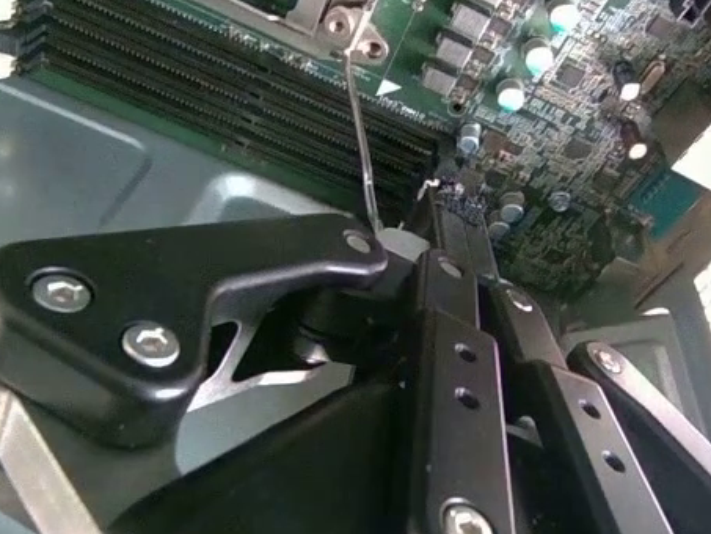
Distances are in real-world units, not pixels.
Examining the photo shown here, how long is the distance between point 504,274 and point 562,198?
0.139 ft

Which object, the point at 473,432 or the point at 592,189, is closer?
the point at 473,432

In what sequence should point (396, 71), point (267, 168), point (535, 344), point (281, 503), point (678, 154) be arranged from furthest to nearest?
point (267, 168) → point (396, 71) → point (678, 154) → point (535, 344) → point (281, 503)

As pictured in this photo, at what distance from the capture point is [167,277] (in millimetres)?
84

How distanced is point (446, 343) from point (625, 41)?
0.440 ft

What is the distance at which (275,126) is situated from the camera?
216mm

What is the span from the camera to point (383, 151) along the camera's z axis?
0.21 meters

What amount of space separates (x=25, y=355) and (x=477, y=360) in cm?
5.9

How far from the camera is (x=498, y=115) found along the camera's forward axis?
0.20 meters

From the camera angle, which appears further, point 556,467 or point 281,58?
point 281,58

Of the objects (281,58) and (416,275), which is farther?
(281,58)

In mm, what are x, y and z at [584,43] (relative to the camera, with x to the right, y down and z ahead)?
(69, -67, 180)

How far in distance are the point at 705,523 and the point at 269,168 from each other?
18.0 cm

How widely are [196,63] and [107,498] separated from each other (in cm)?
16.7

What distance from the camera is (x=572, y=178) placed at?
212mm

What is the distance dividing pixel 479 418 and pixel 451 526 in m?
0.02

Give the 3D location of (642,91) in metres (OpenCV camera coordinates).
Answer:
(0.088, -0.054, 0.184)

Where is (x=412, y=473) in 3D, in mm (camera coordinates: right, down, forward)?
(6, 23, 68)

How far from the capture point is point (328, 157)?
221mm

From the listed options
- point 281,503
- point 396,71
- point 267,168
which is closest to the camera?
point 281,503

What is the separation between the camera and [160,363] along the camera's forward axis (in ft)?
0.24

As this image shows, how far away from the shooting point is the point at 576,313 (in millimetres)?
239

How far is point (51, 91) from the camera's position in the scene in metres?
0.22
